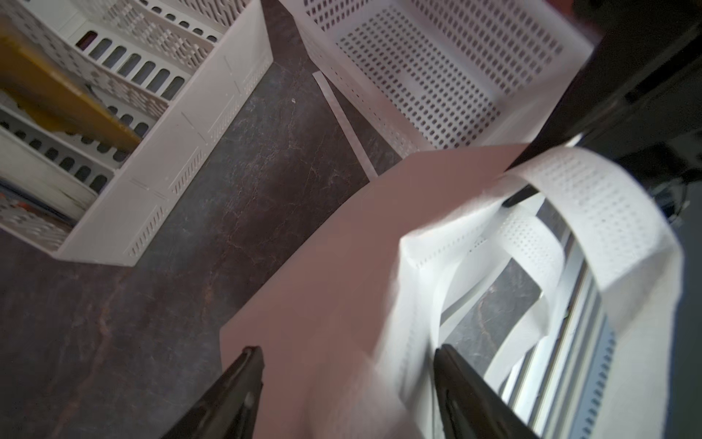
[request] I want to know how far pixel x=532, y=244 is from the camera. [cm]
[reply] 12.9 centimetres
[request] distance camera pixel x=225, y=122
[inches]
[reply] 13.2 inches
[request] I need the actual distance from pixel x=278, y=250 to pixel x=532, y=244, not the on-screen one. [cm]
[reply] 26.3 centimetres
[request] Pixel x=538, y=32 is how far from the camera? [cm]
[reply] 32.5 centimetres
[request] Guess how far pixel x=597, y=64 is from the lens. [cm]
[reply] 9.5 centimetres
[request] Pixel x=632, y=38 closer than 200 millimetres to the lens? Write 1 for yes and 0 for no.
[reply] 1
